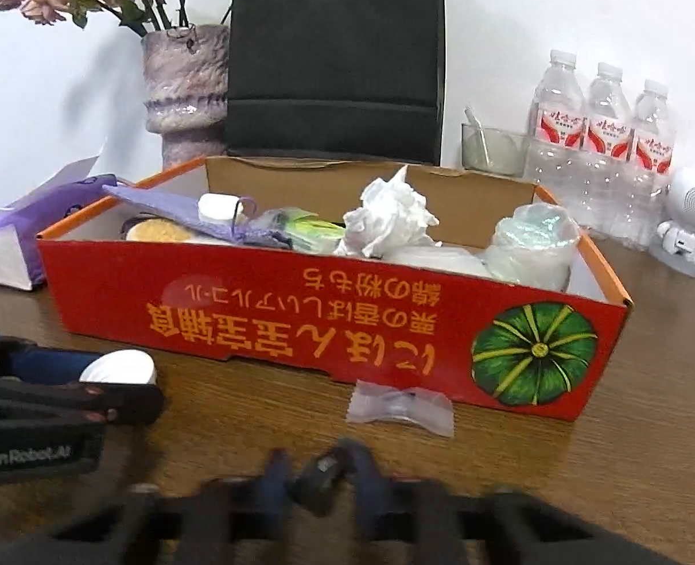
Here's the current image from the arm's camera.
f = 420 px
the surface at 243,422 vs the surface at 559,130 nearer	The surface at 243,422
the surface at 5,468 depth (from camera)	3.3 in
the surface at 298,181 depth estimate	16.1 in
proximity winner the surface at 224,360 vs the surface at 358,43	The surface at 224,360
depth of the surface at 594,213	19.3 in
